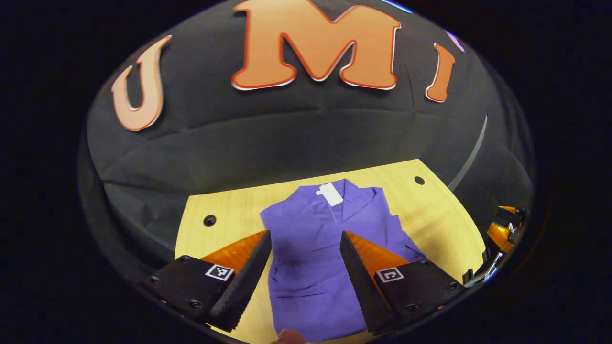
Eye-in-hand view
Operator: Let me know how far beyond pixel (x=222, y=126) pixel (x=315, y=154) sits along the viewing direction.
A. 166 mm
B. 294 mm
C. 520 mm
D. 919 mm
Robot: A
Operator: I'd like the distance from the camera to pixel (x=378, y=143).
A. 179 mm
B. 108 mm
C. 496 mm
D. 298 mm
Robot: C
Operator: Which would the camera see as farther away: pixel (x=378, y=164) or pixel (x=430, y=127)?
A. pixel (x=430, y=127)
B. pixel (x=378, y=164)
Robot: B
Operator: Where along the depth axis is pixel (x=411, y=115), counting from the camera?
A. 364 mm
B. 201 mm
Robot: A
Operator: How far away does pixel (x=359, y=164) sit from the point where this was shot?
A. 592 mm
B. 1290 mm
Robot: A
